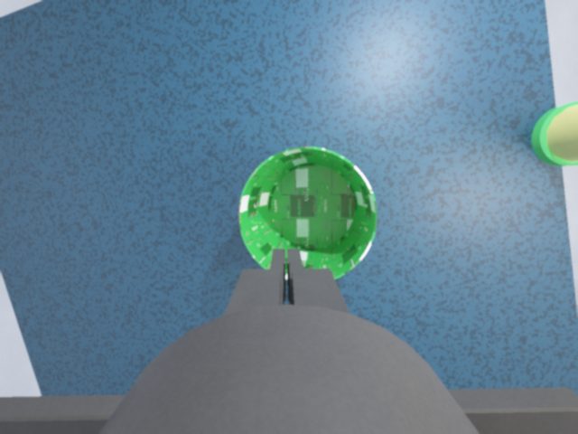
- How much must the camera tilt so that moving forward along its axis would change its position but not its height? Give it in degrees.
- ~78 deg.
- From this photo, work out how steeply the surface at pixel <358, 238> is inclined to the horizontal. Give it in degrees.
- ~85 deg.
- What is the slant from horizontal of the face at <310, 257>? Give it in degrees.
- ~81 deg.
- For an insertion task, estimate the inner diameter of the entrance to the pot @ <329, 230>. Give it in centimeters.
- ~17.1 cm.
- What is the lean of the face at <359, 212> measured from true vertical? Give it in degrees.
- ~10 deg.
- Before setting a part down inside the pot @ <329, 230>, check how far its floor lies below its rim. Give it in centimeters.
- ~13.3 cm.
